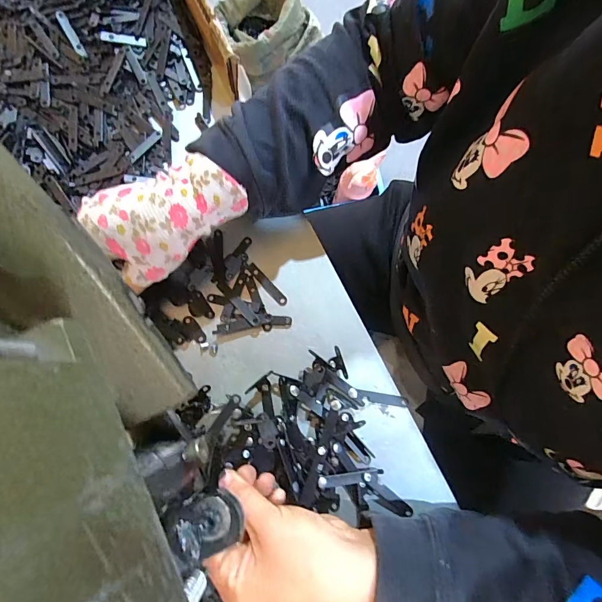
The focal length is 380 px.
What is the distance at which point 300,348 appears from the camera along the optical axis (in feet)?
1.104

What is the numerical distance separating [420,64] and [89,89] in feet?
1.086

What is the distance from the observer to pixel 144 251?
0.915ft

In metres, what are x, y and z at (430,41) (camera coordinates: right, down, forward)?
(0.090, -0.180, 0.260)

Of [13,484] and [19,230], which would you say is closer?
[13,484]

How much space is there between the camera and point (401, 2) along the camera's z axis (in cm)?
26.6

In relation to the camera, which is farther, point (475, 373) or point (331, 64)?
point (475, 373)

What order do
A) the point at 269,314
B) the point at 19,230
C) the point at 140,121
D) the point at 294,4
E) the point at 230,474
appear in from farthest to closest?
1. the point at 294,4
2. the point at 140,121
3. the point at 269,314
4. the point at 230,474
5. the point at 19,230

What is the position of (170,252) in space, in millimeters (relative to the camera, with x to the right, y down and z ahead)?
(-99, -37, 286)

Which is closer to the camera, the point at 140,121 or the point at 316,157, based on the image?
the point at 316,157

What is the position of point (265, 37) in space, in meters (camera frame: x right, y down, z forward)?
(-0.105, -0.775, 1.106)

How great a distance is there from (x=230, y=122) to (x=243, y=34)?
1165 mm

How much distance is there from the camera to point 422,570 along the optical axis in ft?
0.748

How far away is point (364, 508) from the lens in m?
0.303

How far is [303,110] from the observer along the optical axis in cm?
28.7

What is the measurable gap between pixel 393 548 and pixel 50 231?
0.253 metres

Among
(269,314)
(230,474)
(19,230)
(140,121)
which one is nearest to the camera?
(19,230)

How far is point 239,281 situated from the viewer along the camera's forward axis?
351 millimetres

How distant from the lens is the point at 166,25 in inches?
15.59

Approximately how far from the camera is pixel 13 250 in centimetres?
11.4

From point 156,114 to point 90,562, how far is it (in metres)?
0.414

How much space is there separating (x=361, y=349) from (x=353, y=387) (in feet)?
0.113

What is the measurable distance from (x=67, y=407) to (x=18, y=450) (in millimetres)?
19
